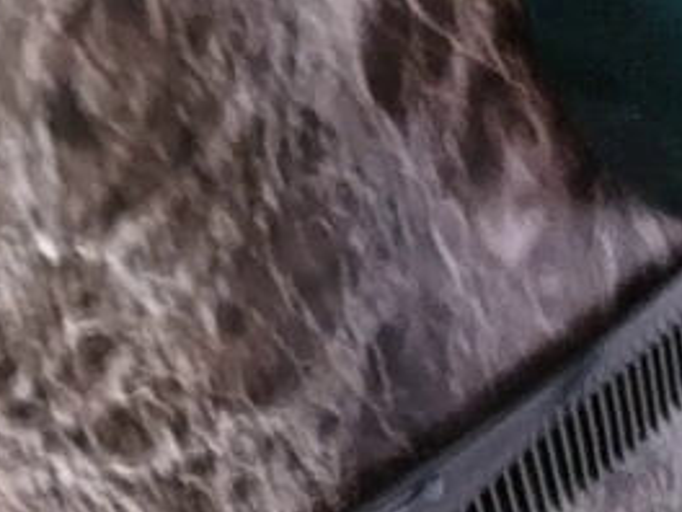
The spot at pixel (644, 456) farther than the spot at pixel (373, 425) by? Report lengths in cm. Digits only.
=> 2.6
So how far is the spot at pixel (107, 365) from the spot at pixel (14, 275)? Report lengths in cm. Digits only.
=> 1.4
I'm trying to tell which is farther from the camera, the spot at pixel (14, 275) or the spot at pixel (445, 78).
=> spot at pixel (445, 78)
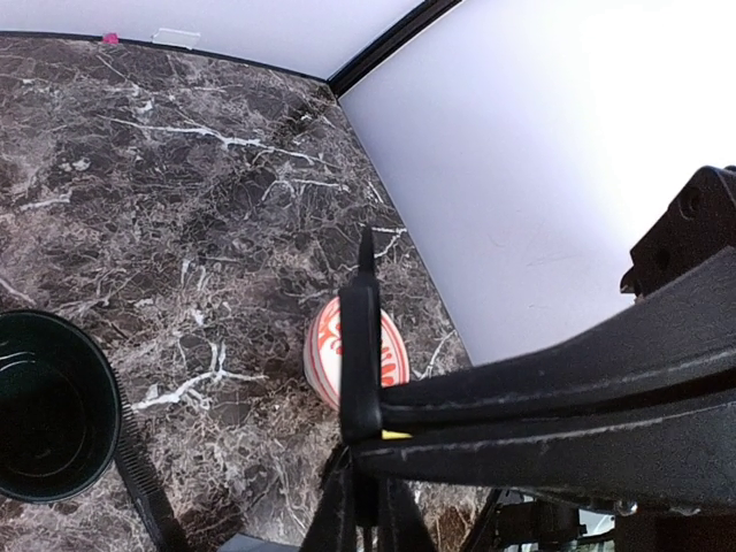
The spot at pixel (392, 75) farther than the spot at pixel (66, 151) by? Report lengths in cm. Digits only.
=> 40.2
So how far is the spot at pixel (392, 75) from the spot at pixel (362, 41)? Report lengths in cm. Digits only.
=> 8.4
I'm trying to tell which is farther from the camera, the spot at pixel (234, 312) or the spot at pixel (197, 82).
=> spot at pixel (197, 82)
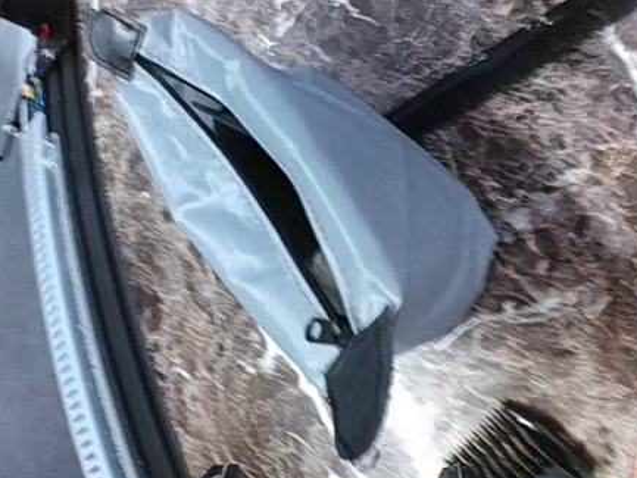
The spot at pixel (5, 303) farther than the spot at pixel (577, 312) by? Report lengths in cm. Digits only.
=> 27.2
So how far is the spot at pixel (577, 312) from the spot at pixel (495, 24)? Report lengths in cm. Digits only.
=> 14.6
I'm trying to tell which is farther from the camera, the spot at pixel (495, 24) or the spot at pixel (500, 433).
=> spot at pixel (495, 24)
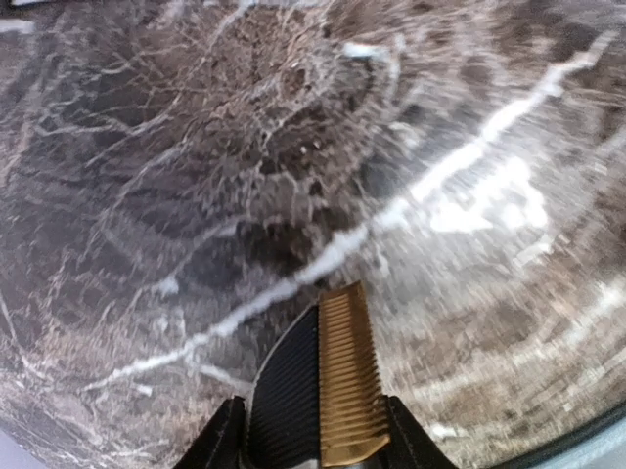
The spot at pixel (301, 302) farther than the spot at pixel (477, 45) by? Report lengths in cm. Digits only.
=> 3.8
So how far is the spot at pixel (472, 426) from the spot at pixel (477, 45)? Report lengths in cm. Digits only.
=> 17.6
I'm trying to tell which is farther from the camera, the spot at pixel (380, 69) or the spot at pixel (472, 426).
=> spot at pixel (472, 426)
